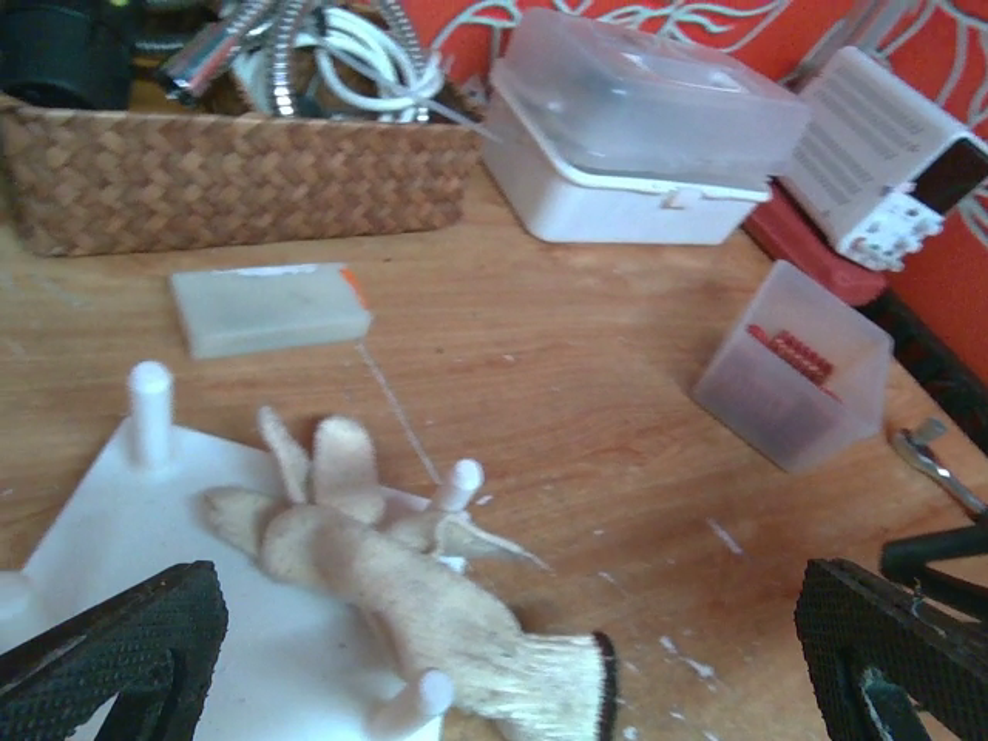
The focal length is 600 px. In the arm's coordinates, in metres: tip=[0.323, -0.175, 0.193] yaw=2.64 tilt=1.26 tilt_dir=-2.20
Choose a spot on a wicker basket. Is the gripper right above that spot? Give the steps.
Wicker basket: at (104, 184)
Spot straight below the gripper: below the image
Error right in the image ≈ -0.167 m
Error up in the image ≈ 0.225 m
Image right, in the arm's axes = (cos(yaw), sin(yaw)) = (cos(2.64), sin(2.64)) = (-0.877, 0.481)
Image up, in the arm's axes = (-sin(yaw), cos(yaw)) = (-0.481, -0.877)
Move = error right × image right + error up × image up = -0.167 × (-0.877, 0.481) + 0.225 × (-0.481, -0.877) = (0.038, -0.278) m
New position = tip + move = (0.323, -0.175) + (0.038, -0.278) = (0.361, -0.453) m
Distance to move = √(0.038² + (-0.278)²) = 0.281 m
Lined up (within 0.02 m)? 0.281 ≥ 0.02, so no
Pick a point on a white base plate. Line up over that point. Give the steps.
White base plate: at (303, 672)
Spot straight below the gripper: below the image
Error right in the image ≈ -0.020 m
Error up in the image ≈ 0.036 m
Image right, in the arm's axes = (cos(yaw), sin(yaw)) = (cos(2.64), sin(2.64)) = (-0.877, 0.481)
Image up, in the arm's axes = (-sin(yaw), cos(yaw)) = (-0.481, -0.877)
Move = error right × image right + error up × image up = -0.020 × (-0.877, 0.481) + 0.036 × (-0.481, -0.877) = (0.000, -0.041) m
New position = tip + move = (0.323, -0.175) + (0.000, -0.041) = (0.323, -0.216) m
Distance to move = √(0.000² + (-0.041)²) = 0.041 m
Lined up before moving (within 0.02 m)? 0.041 ≥ 0.02, so no
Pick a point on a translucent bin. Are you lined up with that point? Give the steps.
Translucent bin: at (800, 408)
Spot straight below the gripper: below the image
Error right in the image ≈ 0.253 m
Error up in the image ≈ 0.224 m
Image right, in the arm's axes = (cos(yaw), sin(yaw)) = (cos(2.64), sin(2.64)) = (-0.877, 0.481)
Image up, in the arm's axes = (-sin(yaw), cos(yaw)) = (-0.481, -0.877)
Move = error right × image right + error up × image up = 0.253 × (-0.877, 0.481) + 0.224 × (-0.481, -0.877) = (-0.330, -0.075) m
New position = tip + move = (0.323, -0.175) + (-0.330, -0.075) = (-0.007, -0.250) m
Distance to move = √((-0.330)² + (-0.075)²) = 0.338 m
Lined up (within 0.02 m)? 0.338 ≥ 0.02, so no
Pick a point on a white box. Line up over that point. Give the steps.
White box: at (564, 201)
Spot straight below the gripper: below the image
Error right in the image ≈ 0.091 m
Error up in the image ≈ 0.385 m
Image right, in the arm's axes = (cos(yaw), sin(yaw)) = (cos(2.64), sin(2.64)) = (-0.877, 0.481)
Image up, in the arm's axes = (-sin(yaw), cos(yaw)) = (-0.481, -0.877)
Move = error right × image right + error up × image up = 0.091 × (-0.877, 0.481) + 0.385 × (-0.481, -0.877) = (-0.265, -0.294) m
New position = tip + move = (0.323, -0.175) + (-0.265, -0.294) = (0.058, -0.469) m
Distance to move = √((-0.265)² + (-0.294)²) = 0.396 m
Lined up before moving (within 0.02 m)? 0.396 ≥ 0.02, so no
